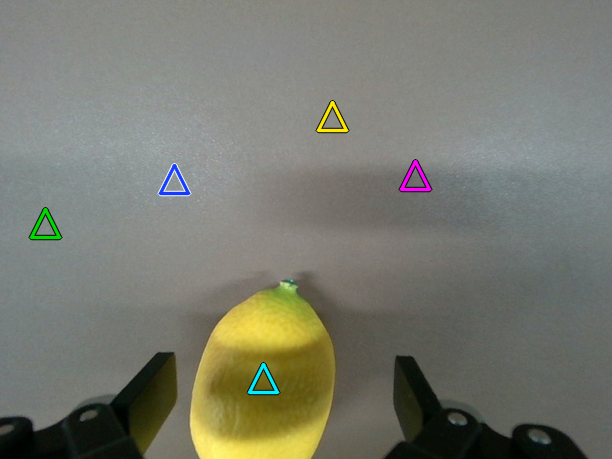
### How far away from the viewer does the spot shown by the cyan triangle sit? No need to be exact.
about 14 cm

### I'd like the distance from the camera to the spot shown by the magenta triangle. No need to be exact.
about 19 cm

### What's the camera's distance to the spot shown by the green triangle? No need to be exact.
about 19 cm

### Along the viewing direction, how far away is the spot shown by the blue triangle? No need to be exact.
about 19 cm

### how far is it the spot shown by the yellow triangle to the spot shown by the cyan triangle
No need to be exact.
about 12 cm

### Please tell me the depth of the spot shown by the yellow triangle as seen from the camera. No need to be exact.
about 18 cm

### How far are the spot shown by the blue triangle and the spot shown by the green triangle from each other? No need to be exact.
about 7 cm

